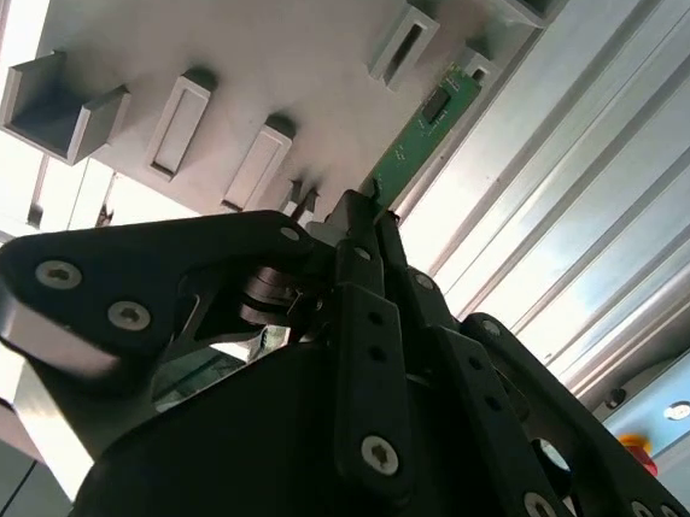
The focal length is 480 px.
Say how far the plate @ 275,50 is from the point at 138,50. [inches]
2.7

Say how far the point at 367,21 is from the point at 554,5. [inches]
3.3

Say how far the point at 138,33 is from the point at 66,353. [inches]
8.4

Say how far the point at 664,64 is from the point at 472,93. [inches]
6.3

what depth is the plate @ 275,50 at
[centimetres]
23.5

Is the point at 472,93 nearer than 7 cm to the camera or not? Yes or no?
No

